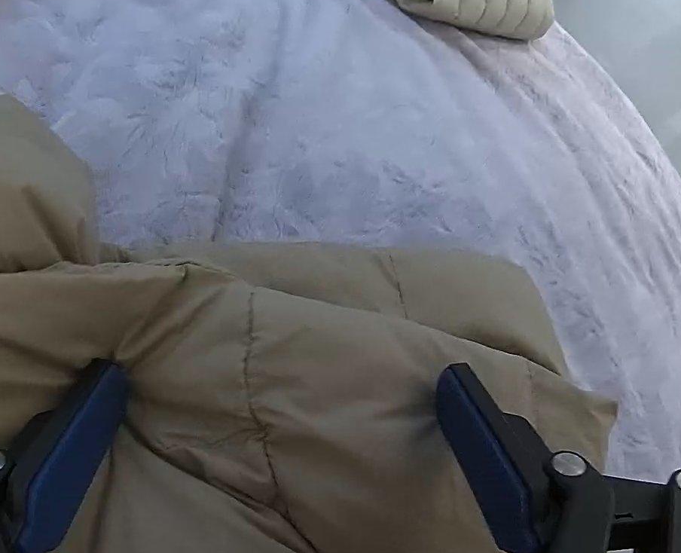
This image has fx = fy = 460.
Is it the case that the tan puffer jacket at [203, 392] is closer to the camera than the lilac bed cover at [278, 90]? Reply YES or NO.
YES
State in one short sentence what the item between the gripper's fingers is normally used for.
It looks like a padded garment, which is normally worn to keep warm.
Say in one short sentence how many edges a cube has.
A cube has twelve edges.
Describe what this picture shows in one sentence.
A gripper with two blue-padded fingers is pressed against a tan quilted garment lying on a soft, pale lilac cover, with another quilted beige item partly visible at the top.
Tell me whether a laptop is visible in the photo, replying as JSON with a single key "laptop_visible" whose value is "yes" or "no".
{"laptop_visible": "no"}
